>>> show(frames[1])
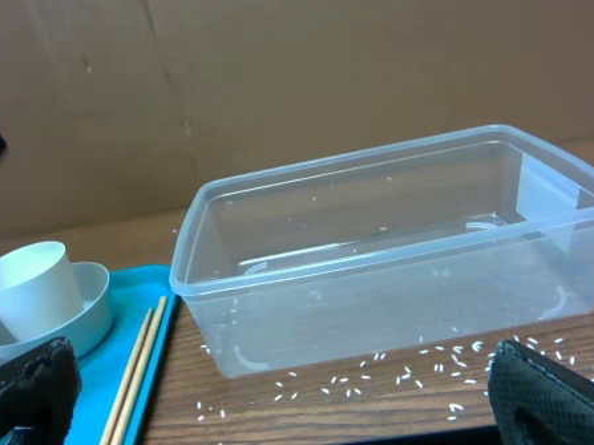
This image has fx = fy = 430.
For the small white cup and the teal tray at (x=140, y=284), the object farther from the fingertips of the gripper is the teal tray.
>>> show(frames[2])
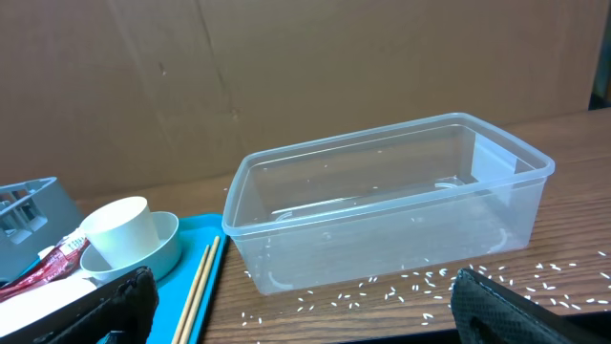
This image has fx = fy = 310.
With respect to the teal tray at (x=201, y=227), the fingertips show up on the right side of the frame.
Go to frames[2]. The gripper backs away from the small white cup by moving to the right.
